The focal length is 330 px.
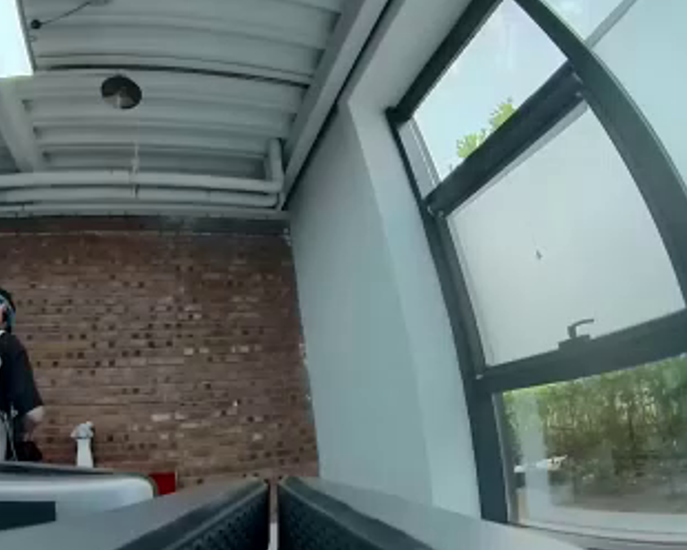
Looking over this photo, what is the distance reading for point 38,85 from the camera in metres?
1.330

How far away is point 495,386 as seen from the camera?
4.213ft

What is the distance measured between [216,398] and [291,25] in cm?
222.6

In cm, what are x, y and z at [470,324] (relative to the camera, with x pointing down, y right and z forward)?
(20.4, 54.5, 141.3)

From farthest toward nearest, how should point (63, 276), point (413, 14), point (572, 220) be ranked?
point (63, 276) > point (413, 14) > point (572, 220)

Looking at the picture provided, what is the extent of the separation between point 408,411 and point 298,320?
125.2 cm

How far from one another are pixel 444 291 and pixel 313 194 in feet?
3.813

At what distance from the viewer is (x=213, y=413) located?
6.118 ft

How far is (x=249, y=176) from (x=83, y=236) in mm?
1312

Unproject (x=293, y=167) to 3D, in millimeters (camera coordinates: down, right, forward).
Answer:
(-780, -343, 2373)

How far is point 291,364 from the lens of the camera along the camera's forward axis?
2223 millimetres

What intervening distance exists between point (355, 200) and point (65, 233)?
1.954 m

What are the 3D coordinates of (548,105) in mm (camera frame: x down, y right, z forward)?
(-597, 734, 1083)

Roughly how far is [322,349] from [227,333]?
64.6cm

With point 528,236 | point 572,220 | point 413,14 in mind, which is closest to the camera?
point 572,220

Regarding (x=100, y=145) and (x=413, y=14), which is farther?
(x=100, y=145)

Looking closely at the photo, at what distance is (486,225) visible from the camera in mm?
1406

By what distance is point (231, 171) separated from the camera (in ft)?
8.025

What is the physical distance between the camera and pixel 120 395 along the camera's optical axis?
64.73 inches

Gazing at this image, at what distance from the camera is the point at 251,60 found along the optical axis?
5.749 ft

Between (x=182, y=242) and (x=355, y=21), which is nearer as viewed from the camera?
(x=355, y=21)

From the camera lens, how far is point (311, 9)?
5.144ft

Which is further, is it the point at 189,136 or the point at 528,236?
the point at 189,136
